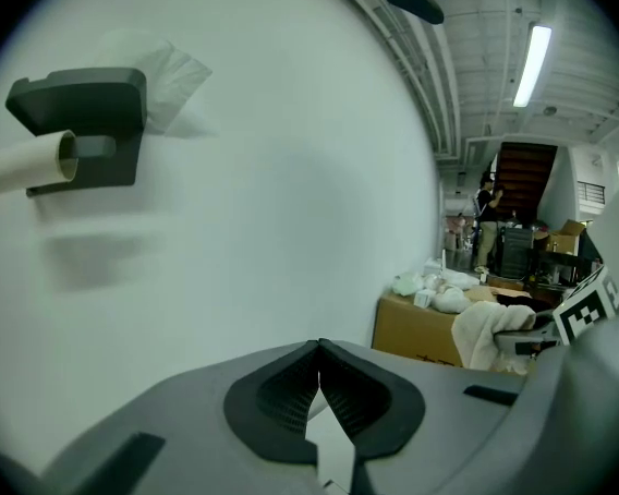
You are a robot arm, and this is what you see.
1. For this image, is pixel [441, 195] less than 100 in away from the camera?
No
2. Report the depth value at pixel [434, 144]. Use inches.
The distance between the camera and pixel [434, 144] comes out to 90.5 in.
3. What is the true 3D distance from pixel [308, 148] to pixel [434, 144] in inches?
The Euclidean distance from pixel [308, 148] to pixel [434, 144] measures 133.7 in.
